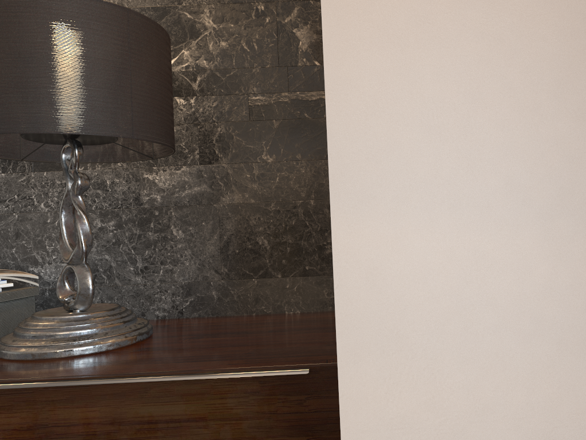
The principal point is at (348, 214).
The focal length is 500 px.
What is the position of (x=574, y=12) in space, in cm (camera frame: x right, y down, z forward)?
(42, -38, 94)

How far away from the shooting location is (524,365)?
91 cm

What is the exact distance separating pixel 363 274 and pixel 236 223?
1056 mm

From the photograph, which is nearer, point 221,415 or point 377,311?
point 377,311

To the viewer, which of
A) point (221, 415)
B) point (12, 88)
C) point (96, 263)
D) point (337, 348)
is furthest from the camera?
point (96, 263)

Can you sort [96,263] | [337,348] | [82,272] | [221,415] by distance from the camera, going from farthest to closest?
[96,263]
[82,272]
[221,415]
[337,348]

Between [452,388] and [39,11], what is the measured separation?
1296mm

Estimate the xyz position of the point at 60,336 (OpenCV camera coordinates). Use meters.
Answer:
(-0.77, 0.33, 1.36)

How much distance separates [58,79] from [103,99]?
11 cm

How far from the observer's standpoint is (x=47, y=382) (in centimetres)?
112

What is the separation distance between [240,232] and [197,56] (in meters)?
0.67

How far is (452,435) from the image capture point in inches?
35.4

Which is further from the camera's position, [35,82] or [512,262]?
[35,82]

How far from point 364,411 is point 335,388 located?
0.27 meters

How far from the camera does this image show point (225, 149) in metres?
1.85

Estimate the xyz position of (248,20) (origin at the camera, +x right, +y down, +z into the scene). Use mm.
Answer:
(-368, -718, 1860)

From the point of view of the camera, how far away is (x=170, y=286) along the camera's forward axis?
1.84 meters

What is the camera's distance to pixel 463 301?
2.97ft

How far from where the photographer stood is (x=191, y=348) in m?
1.36

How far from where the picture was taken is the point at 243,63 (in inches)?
73.2

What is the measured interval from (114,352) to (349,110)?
960 millimetres

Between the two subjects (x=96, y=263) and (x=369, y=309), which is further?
(x=96, y=263)

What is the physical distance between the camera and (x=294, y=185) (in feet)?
6.08
